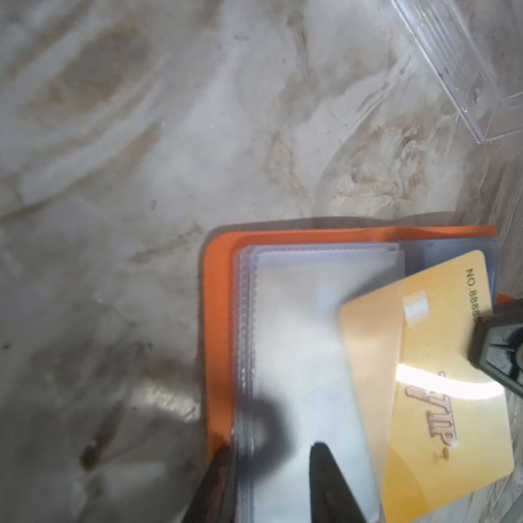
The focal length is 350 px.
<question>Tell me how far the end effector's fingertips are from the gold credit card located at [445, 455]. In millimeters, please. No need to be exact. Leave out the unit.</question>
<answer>72</answer>
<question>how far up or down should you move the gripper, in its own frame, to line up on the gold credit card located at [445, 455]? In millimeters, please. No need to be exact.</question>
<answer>25 down</answer>
